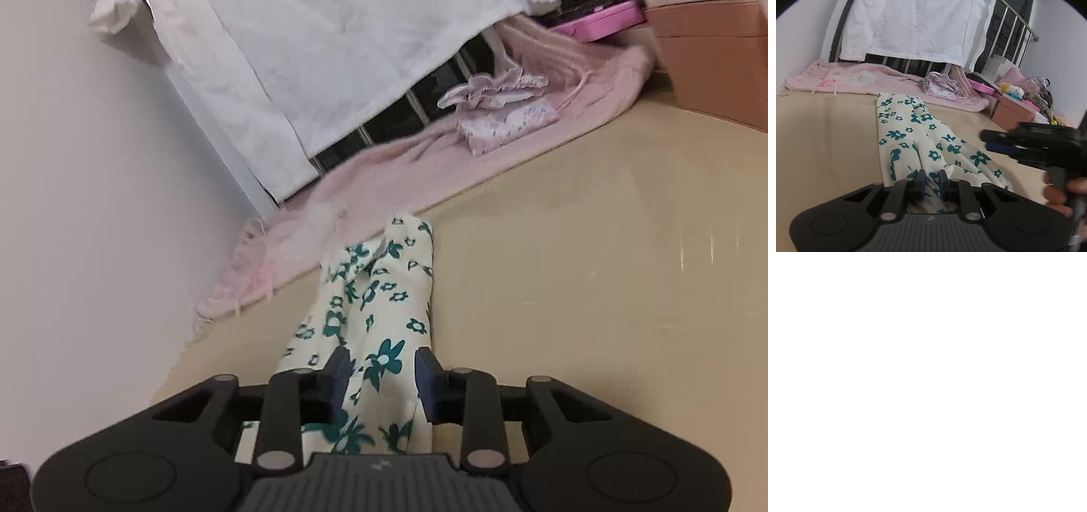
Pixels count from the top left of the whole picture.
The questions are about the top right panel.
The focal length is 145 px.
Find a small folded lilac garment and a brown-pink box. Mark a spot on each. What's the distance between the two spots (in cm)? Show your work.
Small folded lilac garment: pixel (941, 87), depth ≈ 62.8 cm
Brown-pink box: pixel (1013, 114), depth ≈ 53.2 cm
Difference across the image ≈ 32.7 cm
Depth difference = 62.8 − 53.2 = 9.6 cm
Straight-line distance = √(difference across the image² + depth difference²) = √(32.7² + 9.6²) = 34.1 cm
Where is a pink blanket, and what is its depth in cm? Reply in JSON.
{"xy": [863, 83], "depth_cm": 42.8}
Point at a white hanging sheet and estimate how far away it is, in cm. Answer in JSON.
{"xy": [916, 29], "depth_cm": 55.8}
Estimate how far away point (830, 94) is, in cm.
33.2
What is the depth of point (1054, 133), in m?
0.110
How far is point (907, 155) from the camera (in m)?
0.167
